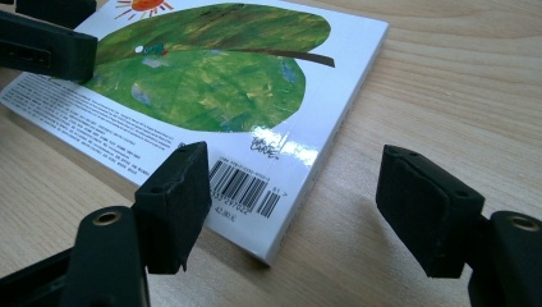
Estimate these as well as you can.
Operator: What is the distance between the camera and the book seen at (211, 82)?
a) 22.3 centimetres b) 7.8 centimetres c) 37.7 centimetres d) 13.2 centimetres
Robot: d
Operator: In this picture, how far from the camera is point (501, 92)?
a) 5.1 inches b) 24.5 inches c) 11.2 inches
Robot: a
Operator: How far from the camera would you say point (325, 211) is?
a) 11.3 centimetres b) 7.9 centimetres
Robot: a
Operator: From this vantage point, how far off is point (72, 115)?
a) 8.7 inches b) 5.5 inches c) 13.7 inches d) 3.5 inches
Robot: b
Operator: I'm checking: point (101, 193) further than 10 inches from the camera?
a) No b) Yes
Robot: a
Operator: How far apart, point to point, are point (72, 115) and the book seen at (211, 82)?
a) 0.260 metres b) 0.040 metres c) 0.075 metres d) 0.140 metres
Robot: c
